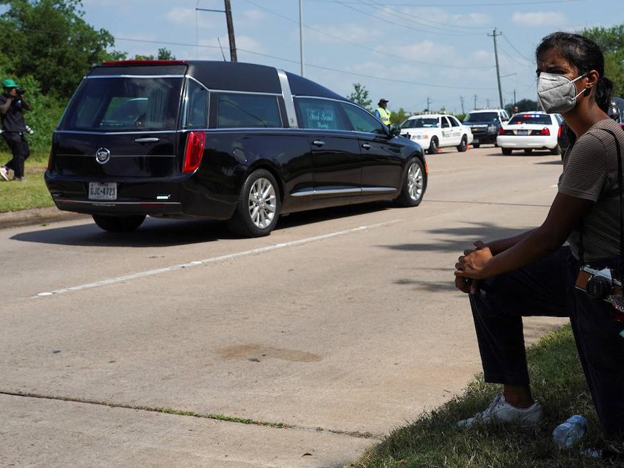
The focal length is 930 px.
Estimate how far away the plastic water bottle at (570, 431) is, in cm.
354.1
